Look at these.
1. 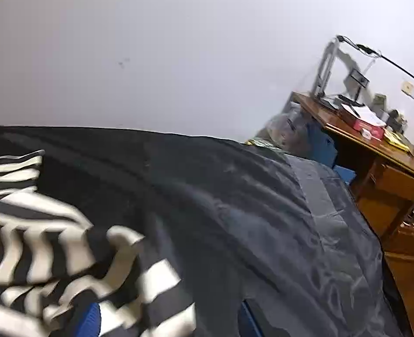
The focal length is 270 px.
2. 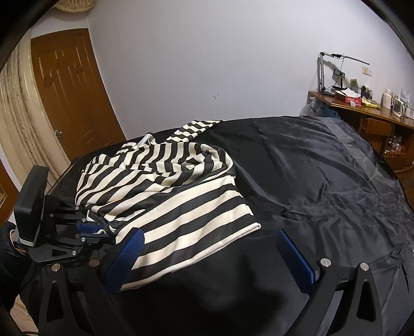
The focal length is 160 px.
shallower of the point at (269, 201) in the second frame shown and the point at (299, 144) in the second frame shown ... The point at (269, 201) in the second frame shown
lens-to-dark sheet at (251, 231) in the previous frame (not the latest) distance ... 25.7 centimeters
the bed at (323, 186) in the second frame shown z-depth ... 20.0 centimeters
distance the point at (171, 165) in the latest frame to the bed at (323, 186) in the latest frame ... 26.9 centimeters
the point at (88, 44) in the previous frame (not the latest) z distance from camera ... 125.4 centimeters
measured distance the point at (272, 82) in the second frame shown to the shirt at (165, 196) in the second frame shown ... 149.4 centimeters
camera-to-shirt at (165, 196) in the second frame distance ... 23.2 centimeters
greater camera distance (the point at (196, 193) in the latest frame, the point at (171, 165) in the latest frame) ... The point at (171, 165) in the latest frame
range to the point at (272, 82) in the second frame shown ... 118.1 centimeters
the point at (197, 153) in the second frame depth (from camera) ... 32.3 centimeters
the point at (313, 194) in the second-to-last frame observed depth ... 34.1 centimeters
